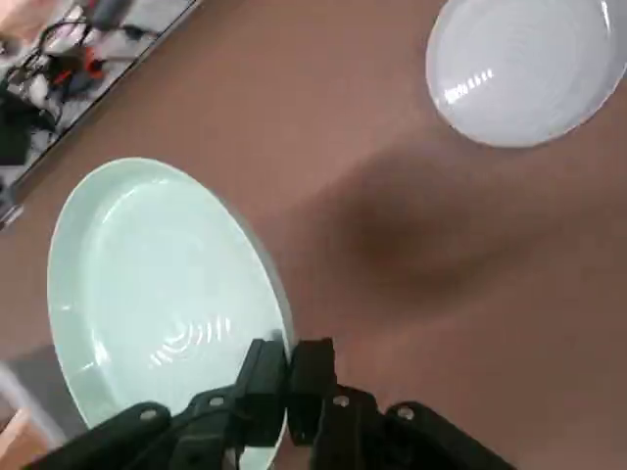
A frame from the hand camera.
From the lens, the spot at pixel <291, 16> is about 0.457 m away.
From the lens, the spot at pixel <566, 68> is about 0.373 m away.
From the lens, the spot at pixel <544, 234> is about 0.411 m away.
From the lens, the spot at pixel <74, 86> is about 0.623 m away.
